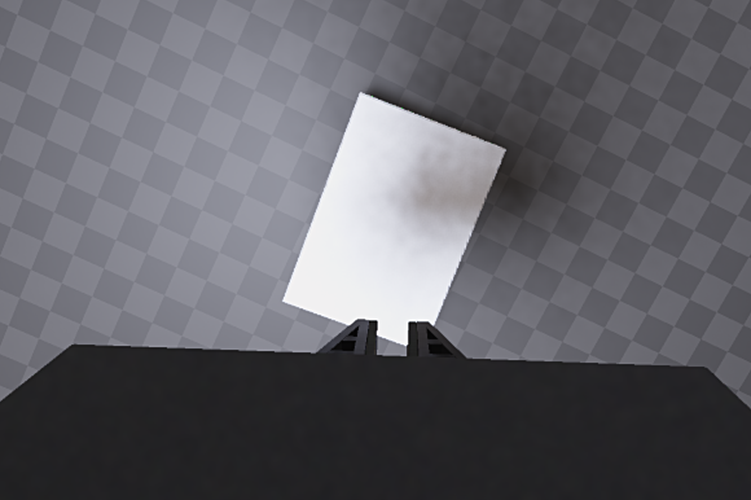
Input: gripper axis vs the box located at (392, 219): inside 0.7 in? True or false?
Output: True
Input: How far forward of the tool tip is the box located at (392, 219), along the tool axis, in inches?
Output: About 4.3 in
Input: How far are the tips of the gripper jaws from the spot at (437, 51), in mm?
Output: About 160 mm
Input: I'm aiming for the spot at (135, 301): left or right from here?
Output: Left
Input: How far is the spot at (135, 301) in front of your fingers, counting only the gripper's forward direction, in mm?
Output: About 130 mm
